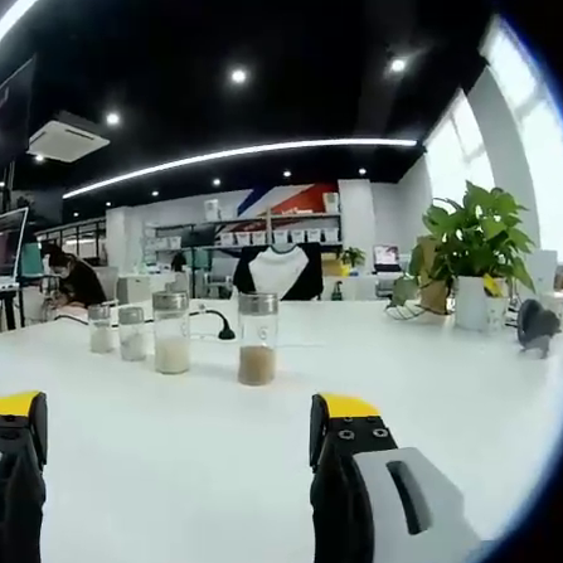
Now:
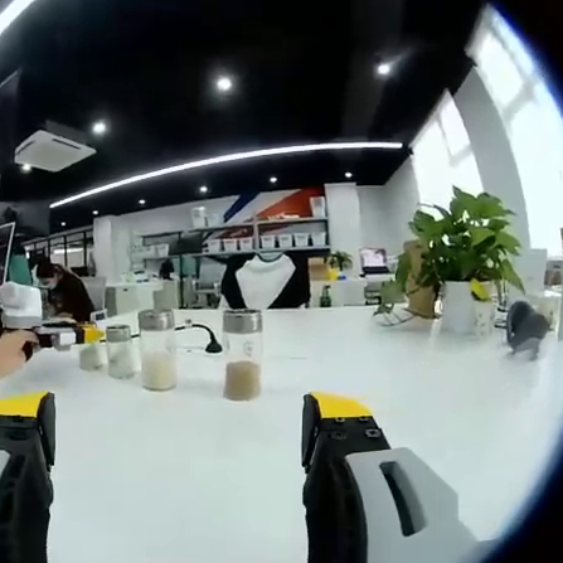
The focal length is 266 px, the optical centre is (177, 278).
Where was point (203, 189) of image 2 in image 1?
[216, 182]
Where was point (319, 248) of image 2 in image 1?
[331, 244]
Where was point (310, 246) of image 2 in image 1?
[323, 241]
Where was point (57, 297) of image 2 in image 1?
[69, 287]
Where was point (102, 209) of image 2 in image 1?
[115, 201]
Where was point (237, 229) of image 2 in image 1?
[250, 223]
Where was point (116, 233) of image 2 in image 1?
[129, 225]
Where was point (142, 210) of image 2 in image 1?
[155, 202]
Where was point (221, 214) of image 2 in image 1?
[234, 208]
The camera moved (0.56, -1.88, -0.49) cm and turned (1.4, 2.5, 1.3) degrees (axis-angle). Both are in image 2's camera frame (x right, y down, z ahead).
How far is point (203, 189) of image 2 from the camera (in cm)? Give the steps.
Match in image 1: (216, 182)
Lens distortion: small
With the camera's turn undone = (216, 182) rotated by (-1.4, -2.5, -1.3) degrees = (202, 189)
Disparity in x = 202 - 203 = -1 px, too small to triangulate
Depth ~ 538.9 cm
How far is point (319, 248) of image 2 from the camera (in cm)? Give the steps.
Match in image 1: (331, 244)
Lens distortion: too large to triangulate
Depth ~ 433.9 cm
